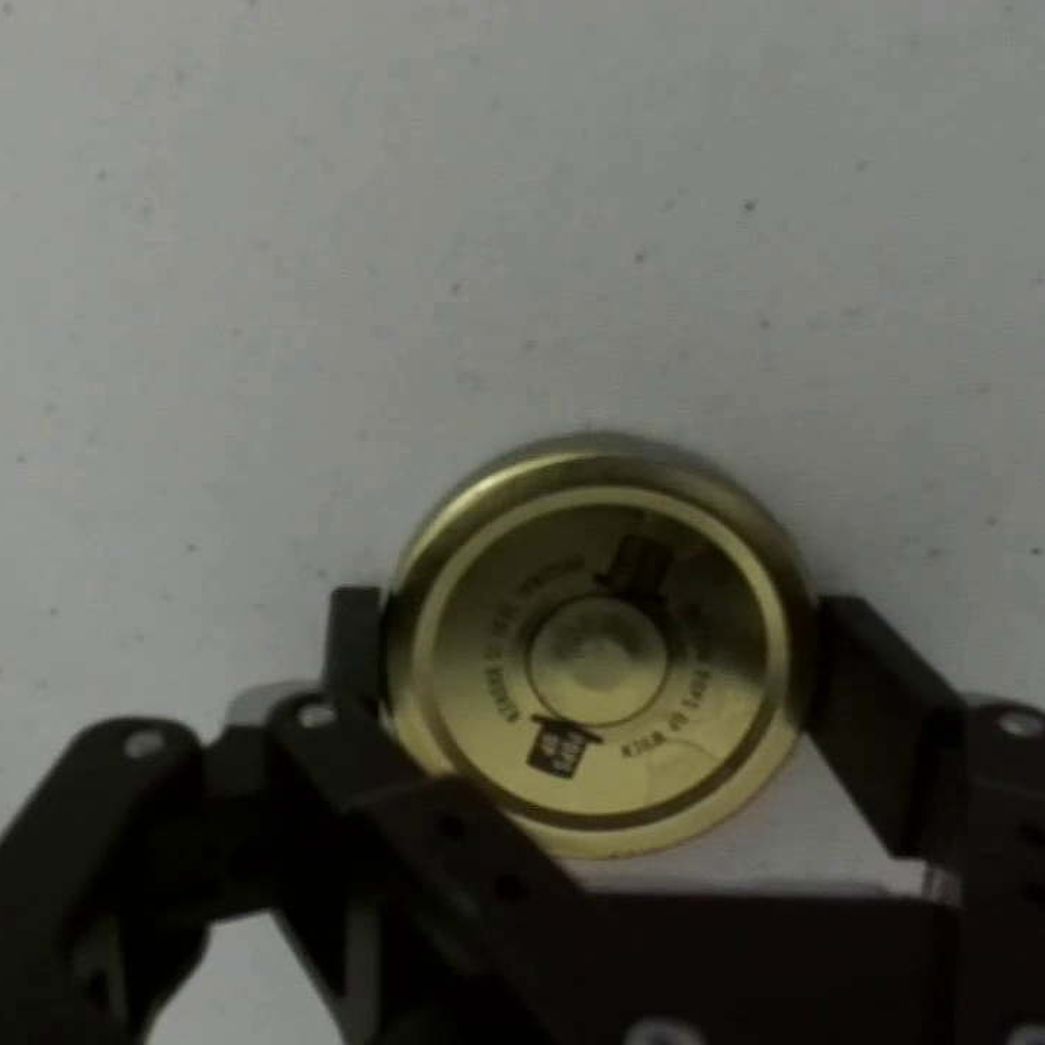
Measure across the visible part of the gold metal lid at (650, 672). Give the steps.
Physical span: about 6.4 cm
Endpoints: (425, 520), (785, 763)
Apparent span = sqrt((785 - 425)^2 + (763 - 520)^2) = 434 px
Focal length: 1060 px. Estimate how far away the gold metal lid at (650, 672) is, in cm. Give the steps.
Depth = focal length * physical span / apparent span = 1060 * 6.4 / 434 = 15.6 cm
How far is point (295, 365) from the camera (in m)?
0.156
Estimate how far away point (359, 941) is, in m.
0.101
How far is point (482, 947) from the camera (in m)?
0.080
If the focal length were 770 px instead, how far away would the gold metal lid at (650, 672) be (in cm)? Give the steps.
Depth = focal length * physical span / apparent span = 770 * 6.4 / 434 = 11.4 cm
